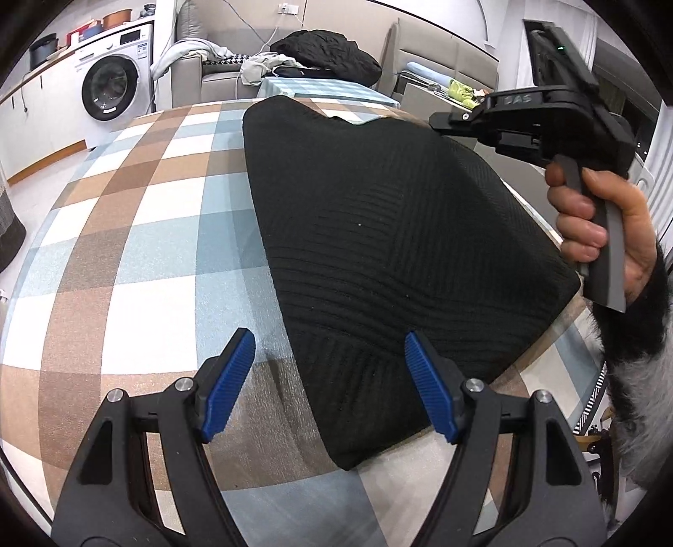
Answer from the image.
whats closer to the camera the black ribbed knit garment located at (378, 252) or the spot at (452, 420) spot at (452, 420)
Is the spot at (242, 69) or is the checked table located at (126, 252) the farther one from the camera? spot at (242, 69)
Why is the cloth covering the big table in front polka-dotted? It isn't polka-dotted; the cloth has a checked pattern.
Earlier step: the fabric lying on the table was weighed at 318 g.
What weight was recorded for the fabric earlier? 318 g
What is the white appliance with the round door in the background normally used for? Washing clothes
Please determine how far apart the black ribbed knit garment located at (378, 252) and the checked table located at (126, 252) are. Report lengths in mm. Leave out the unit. 194
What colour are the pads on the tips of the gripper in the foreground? Blue
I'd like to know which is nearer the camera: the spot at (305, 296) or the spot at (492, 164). spot at (305, 296)
